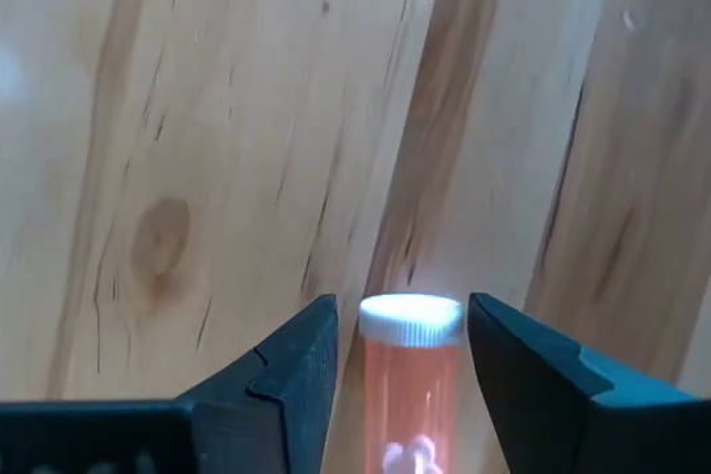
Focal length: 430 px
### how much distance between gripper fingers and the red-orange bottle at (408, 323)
around 0.3 centimetres

